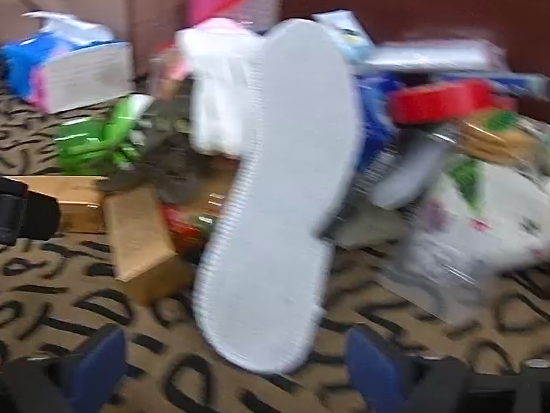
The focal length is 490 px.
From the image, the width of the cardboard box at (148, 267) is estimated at 1.3 inches.
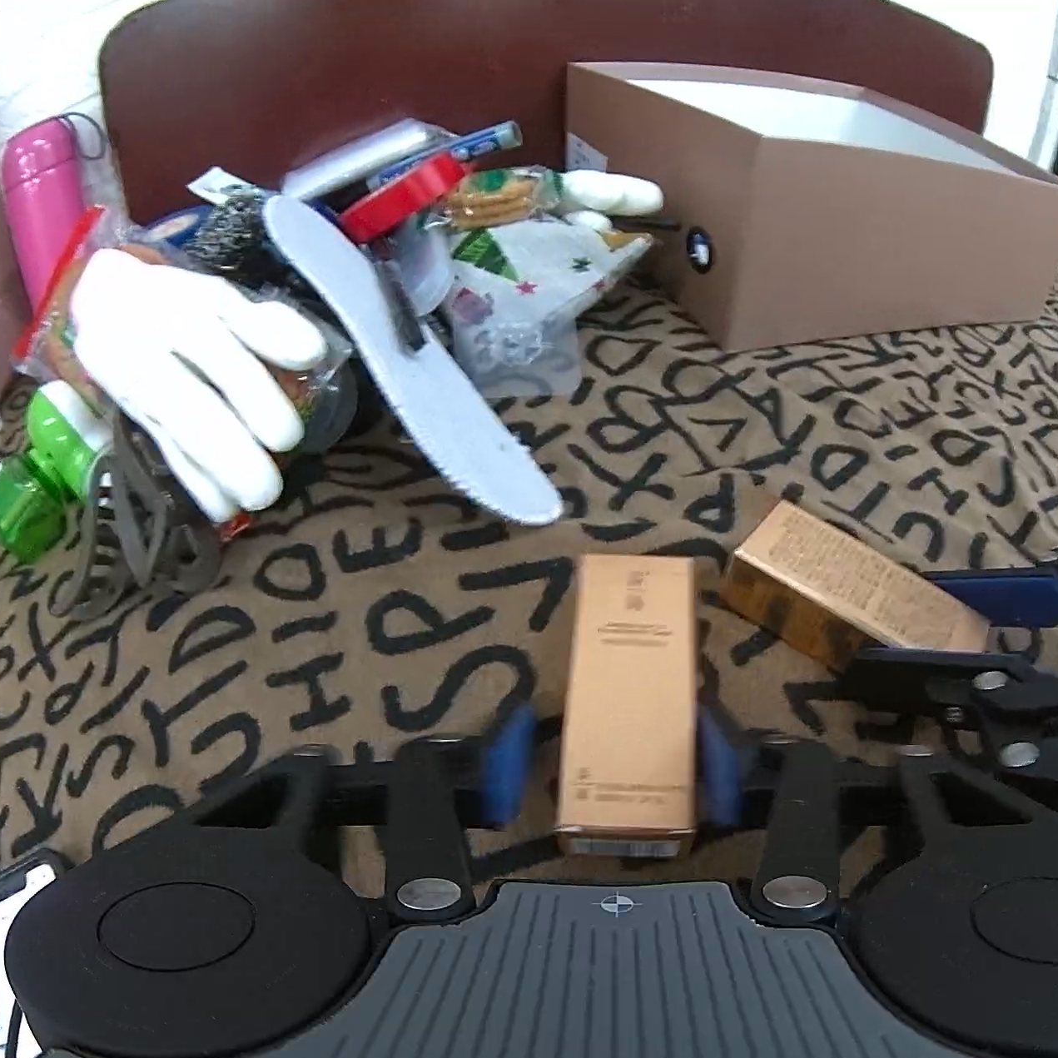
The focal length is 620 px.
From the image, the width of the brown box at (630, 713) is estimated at 1.2 inches.
